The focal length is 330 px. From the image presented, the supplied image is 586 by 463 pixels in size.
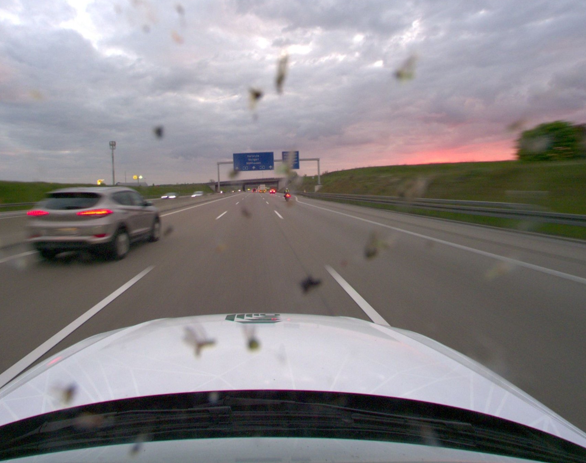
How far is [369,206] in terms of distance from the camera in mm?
27364

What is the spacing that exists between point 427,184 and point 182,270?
26.2 m

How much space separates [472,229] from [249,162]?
6370cm

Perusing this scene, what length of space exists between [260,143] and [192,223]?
60.4 metres

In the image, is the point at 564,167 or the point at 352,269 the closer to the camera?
the point at 352,269

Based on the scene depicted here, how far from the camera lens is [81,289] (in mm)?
5002

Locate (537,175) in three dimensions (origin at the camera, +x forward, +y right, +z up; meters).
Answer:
(18.61, 12.19, 2.93)

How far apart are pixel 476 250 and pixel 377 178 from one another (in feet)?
118

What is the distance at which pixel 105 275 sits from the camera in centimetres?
577

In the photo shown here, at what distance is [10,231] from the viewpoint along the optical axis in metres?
4.03

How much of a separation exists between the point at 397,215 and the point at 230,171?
2298 inches

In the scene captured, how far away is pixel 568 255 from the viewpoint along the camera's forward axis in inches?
325

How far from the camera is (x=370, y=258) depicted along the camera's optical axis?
7542 mm

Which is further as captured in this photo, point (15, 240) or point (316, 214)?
point (316, 214)

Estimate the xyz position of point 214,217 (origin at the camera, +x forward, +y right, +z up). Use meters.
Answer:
(18.58, -4.53, 0.82)

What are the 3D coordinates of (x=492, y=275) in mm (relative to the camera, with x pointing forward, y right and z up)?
(6331, 3304, -689)

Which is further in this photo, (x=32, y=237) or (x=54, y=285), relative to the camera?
(x=54, y=285)

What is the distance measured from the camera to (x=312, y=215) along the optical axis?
62.2 ft

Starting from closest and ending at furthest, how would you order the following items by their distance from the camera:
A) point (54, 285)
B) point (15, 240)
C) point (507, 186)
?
point (15, 240)
point (54, 285)
point (507, 186)

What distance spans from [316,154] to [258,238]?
2577 inches

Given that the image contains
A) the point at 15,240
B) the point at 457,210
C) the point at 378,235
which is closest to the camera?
the point at 15,240

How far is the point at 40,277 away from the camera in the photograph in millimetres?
4389

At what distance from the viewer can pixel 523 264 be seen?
718 centimetres
